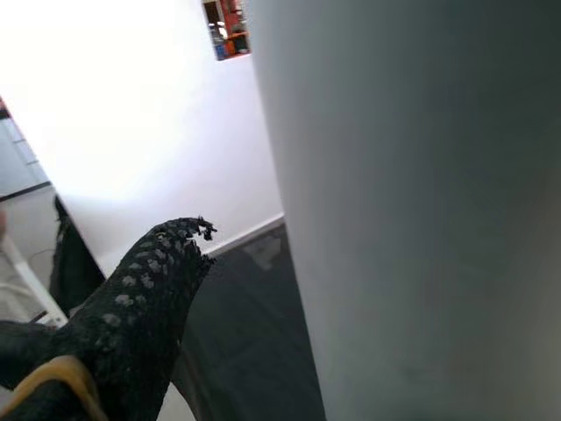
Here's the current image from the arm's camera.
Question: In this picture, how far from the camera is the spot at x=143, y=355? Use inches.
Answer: 2.9 inches

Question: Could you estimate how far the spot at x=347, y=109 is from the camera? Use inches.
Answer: 3.1 inches

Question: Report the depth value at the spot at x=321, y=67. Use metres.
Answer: 0.079 metres

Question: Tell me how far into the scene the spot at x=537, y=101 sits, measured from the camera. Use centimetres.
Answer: 6.3 centimetres

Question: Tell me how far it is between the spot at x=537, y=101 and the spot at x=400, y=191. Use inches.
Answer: 1.1 inches

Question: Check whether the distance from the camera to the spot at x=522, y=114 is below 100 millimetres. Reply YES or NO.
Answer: YES

